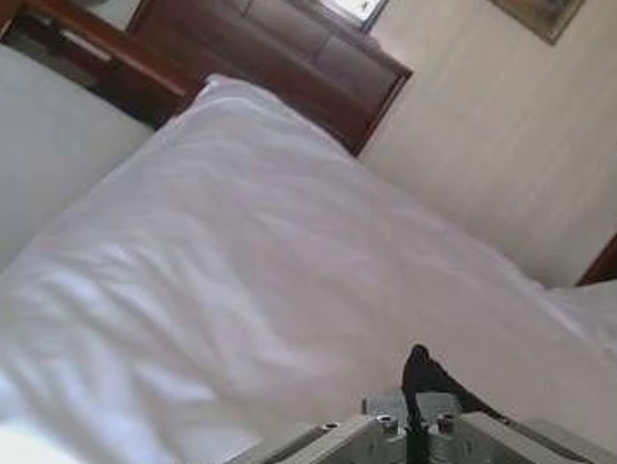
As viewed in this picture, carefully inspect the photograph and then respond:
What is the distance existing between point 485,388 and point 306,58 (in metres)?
2.46

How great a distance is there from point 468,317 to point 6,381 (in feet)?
2.40

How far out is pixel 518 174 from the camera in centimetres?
363.6

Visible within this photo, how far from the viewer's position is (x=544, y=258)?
3769mm

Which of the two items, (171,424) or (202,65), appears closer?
(171,424)

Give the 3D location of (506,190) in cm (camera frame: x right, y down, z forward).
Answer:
(108.1, -22.6, 366.3)

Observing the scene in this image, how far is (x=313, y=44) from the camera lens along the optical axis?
9.938 feet

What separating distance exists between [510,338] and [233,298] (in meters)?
0.57

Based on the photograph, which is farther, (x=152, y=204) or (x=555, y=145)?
(x=555, y=145)

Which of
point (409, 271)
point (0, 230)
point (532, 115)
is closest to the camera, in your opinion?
point (0, 230)

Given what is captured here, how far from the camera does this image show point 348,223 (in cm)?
104.4

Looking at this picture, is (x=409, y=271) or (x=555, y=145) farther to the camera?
(x=555, y=145)

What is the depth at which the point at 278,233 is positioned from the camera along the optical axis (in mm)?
865

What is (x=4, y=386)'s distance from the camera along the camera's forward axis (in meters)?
0.38

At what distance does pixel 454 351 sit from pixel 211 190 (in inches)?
14.19

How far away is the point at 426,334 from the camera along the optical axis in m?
0.82

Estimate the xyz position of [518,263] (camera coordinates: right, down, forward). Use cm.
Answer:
(119.1, 17.8, 379.0)

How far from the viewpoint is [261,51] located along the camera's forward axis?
3.04m

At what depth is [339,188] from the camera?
123.8cm

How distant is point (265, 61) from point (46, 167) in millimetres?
2081

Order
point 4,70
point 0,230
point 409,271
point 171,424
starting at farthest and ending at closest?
point 4,70, point 409,271, point 0,230, point 171,424

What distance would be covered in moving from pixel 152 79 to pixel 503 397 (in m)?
1.14

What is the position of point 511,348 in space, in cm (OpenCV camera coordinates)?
(30.2, 17.3, 99.0)
